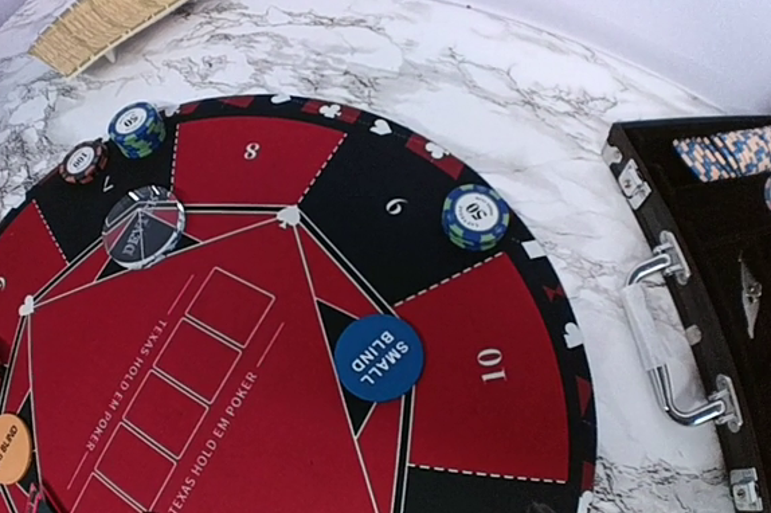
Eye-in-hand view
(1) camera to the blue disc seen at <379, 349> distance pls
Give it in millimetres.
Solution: The blue disc seen at <379, 349> sits 250 millimetres from the camera.
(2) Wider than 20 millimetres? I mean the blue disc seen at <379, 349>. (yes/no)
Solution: Yes
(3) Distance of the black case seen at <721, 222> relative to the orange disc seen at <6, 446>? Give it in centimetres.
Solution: The straight-line distance between the orange disc seen at <6, 446> and the black case seen at <721, 222> is 51.5 centimetres.
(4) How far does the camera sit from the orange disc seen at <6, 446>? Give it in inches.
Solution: In this image, the depth of the orange disc seen at <6, 446> is roughly 9.7 inches.
